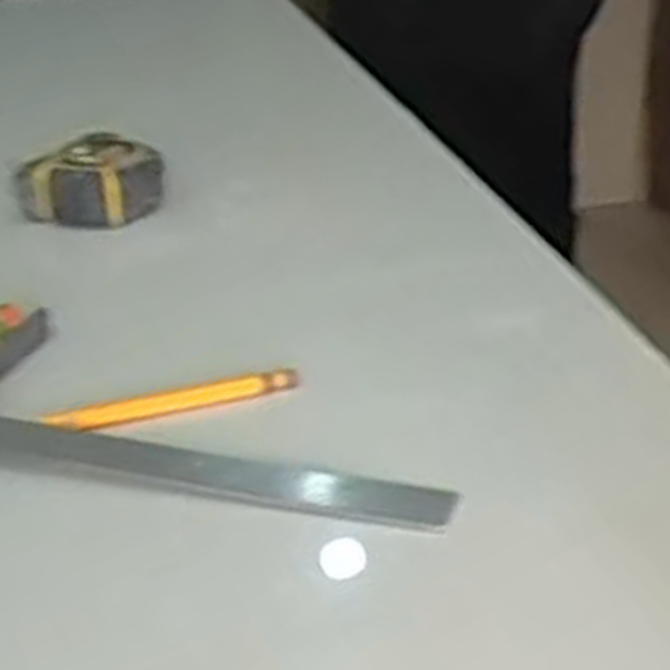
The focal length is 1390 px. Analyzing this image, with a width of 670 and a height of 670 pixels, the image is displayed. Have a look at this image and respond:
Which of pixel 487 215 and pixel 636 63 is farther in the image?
pixel 636 63

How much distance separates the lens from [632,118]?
2.87m

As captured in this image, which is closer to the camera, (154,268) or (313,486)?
(313,486)

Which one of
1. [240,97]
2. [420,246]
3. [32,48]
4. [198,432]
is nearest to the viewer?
[198,432]

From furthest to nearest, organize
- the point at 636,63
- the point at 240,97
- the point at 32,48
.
the point at 636,63
the point at 32,48
the point at 240,97

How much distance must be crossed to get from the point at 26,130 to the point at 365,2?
434mm

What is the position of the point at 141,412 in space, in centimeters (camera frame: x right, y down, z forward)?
(-7.7, 3.1, 55.1)

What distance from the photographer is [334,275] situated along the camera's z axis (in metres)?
0.67

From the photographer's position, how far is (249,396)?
22.29 inches

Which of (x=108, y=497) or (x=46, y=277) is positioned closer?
(x=108, y=497)

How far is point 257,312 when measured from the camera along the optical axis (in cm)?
64.7

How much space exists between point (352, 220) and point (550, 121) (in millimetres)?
996

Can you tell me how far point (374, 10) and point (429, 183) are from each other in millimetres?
716

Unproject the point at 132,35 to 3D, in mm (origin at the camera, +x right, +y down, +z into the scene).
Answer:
(-167, -246, 1163)

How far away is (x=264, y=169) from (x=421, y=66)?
73.9 cm

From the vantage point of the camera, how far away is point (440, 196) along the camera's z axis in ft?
2.39

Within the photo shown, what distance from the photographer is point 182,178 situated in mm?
802

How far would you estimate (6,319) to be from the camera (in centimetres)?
60.6

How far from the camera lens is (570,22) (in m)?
1.58

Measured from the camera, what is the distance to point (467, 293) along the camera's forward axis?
64.1 cm

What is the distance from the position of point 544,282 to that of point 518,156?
105.4 cm

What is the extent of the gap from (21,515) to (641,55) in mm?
2507

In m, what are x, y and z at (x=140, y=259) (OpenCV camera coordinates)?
(-0.100, -0.039, 0.715)
